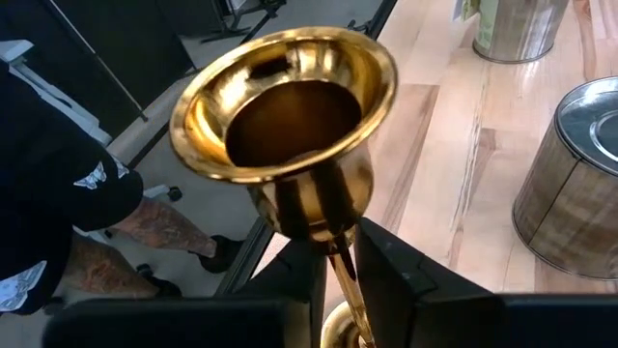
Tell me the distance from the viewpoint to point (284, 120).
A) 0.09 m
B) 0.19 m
A

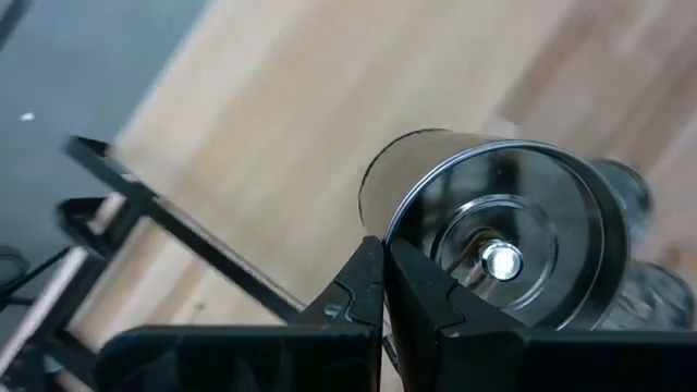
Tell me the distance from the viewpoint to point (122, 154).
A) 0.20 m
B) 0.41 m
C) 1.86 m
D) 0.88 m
B

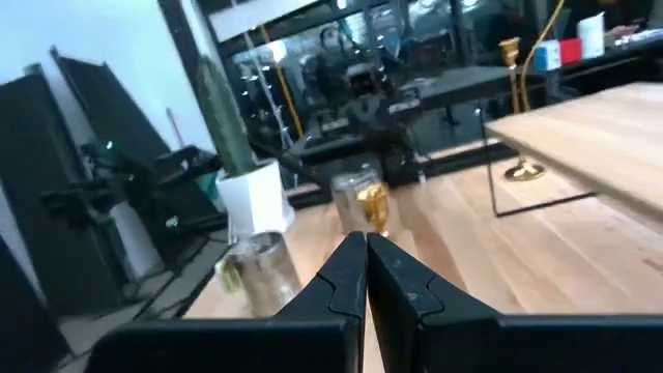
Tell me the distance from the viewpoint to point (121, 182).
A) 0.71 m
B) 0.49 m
A

